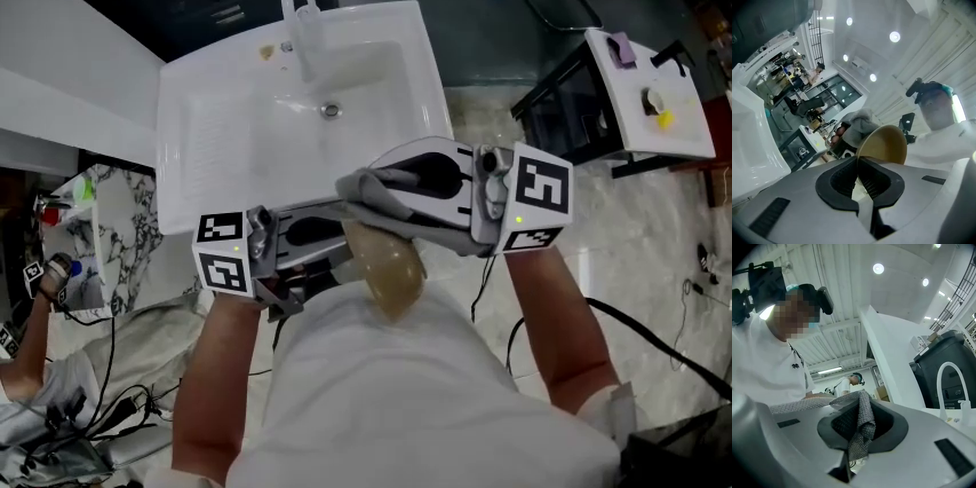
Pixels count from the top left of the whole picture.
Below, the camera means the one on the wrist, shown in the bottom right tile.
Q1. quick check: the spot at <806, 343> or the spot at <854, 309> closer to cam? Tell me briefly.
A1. The spot at <854, 309> is closer.

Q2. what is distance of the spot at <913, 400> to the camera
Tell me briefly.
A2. The depth is 0.49 m.

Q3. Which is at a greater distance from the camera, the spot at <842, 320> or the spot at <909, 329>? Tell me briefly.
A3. Farther: the spot at <909, 329>

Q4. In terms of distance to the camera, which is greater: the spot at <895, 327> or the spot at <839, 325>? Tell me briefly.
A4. The spot at <895, 327> is deeper.

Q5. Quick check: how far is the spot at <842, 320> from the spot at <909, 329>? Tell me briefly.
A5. ~2.35 m

